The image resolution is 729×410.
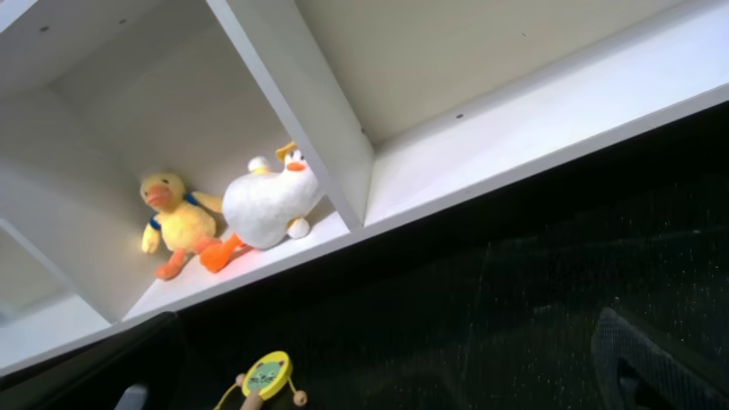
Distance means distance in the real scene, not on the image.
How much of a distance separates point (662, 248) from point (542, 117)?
13.9 centimetres

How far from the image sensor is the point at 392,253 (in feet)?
1.42

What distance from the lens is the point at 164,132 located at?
47.8cm

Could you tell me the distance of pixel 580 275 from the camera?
0.29 metres

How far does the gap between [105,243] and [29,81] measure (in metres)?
0.19

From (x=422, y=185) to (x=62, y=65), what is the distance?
0.43 meters

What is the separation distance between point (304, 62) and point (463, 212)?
23.6 centimetres

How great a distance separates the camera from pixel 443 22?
0.42m

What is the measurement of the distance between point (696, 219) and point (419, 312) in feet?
0.73

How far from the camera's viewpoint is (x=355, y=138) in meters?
0.42

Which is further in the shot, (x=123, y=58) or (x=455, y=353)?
(x=123, y=58)

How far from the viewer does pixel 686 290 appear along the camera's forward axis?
238 mm

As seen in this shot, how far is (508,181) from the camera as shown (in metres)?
0.29

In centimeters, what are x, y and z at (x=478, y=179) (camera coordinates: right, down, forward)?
(9.3, -2.3, 29.7)

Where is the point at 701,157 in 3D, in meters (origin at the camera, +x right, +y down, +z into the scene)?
(0.295, -0.044, 0.322)

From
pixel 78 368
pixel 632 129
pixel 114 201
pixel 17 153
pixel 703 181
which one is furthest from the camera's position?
pixel 114 201

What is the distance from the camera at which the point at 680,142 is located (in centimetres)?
34.9

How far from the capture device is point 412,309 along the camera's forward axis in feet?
1.13

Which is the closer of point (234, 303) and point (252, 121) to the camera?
point (252, 121)

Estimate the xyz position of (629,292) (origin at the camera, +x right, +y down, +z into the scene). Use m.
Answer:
(0.184, 0.058, 0.256)

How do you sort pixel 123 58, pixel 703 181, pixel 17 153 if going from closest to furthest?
1. pixel 703 181
2. pixel 17 153
3. pixel 123 58

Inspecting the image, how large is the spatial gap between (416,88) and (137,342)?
43.5 centimetres
